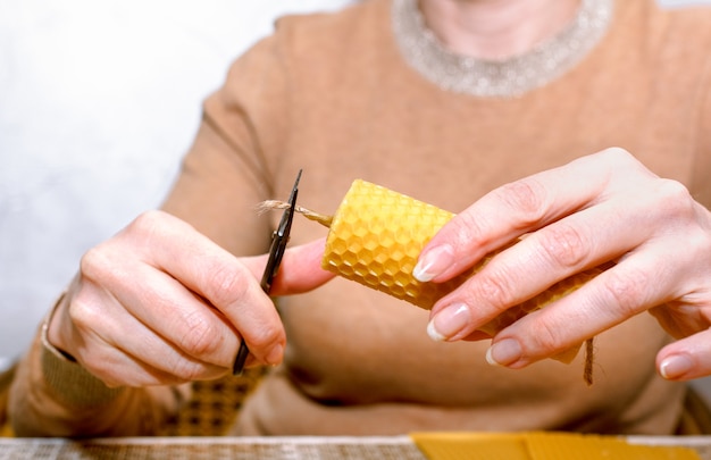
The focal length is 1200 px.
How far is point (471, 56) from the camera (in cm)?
97.2
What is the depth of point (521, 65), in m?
0.95
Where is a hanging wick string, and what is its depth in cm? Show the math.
Position in the image: (298, 209)
Edges: (257, 205), (332, 220)
Size in pixels = sqrt((332 - 257)^2 + (220 - 205)^2) = 76 px
Real size: about 4.3 cm
Depth = focal length * real size / size in pixels = 1200 * 4.3 / 76 = 67.9 cm
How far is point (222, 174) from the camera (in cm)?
96.0
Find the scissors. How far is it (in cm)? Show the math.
Position in the image: (273, 262)
Edges: (236, 374), (300, 169)
Size in pixels = sqrt((300 - 236)^2 + (374 - 169)^2) = 215 px
Real size: about 11.7 cm
Depth = focal length * real size / size in pixels = 1200 * 11.7 / 215 = 65.3 cm
